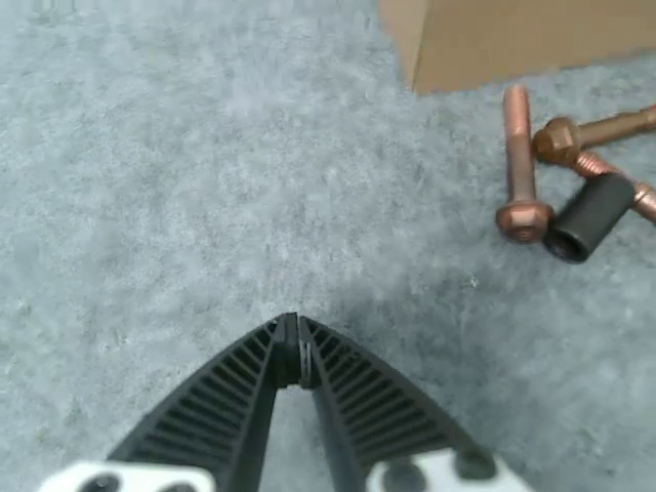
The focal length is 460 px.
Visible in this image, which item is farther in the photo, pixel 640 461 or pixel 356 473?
pixel 640 461

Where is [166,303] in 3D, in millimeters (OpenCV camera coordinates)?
(-63, 23, 183)

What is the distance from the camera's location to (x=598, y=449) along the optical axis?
15.7cm

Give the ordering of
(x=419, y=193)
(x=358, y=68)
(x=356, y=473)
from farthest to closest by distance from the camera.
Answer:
(x=358, y=68) → (x=419, y=193) → (x=356, y=473)

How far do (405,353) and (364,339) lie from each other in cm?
1.6

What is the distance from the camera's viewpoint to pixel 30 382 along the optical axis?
17.3 centimetres

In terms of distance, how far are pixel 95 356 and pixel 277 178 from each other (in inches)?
3.96

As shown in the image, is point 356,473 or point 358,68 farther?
point 358,68

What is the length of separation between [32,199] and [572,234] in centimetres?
22.2

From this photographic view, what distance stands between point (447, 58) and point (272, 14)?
0.325ft

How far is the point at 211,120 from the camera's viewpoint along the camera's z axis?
0.22m

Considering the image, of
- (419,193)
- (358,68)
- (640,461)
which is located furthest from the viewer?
(358,68)

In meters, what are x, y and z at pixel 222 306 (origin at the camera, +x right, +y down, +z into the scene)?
(-0.041, 0.024, 0.182)

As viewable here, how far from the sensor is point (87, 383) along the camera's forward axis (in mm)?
172

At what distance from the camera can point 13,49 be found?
0.24 metres

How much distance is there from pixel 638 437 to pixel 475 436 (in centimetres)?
5.5

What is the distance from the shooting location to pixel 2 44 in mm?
243

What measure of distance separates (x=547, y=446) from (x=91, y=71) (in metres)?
0.26

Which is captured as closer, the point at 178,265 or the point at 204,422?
the point at 204,422

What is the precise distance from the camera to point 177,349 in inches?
6.92

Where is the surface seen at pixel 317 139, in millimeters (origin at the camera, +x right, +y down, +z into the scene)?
(-4, -48, 210)

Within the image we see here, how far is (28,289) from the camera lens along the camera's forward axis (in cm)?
18.8

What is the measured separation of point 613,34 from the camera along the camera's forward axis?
20.7 centimetres
